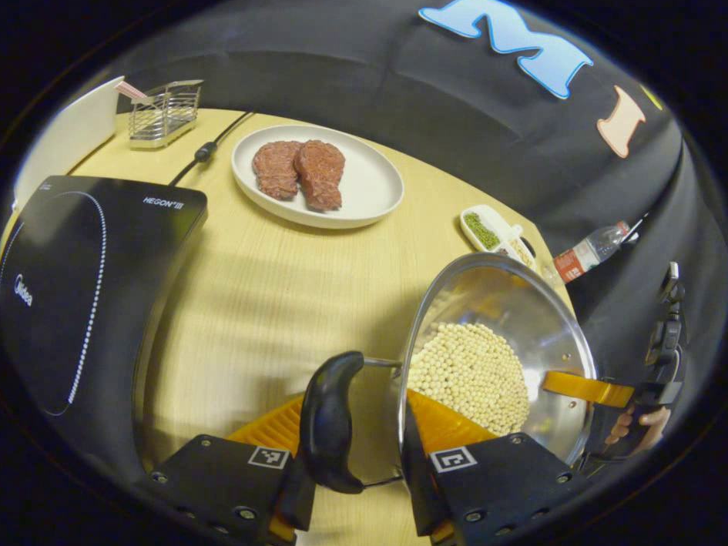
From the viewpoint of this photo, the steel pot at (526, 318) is 24.3 cm away.
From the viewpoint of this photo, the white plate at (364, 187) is 31.5 cm away.
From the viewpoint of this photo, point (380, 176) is 32.7 cm away.
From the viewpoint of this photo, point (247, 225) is 21.9 cm away.
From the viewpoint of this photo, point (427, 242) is 31.5 cm away.
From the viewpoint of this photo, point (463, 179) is 53.2 cm away.
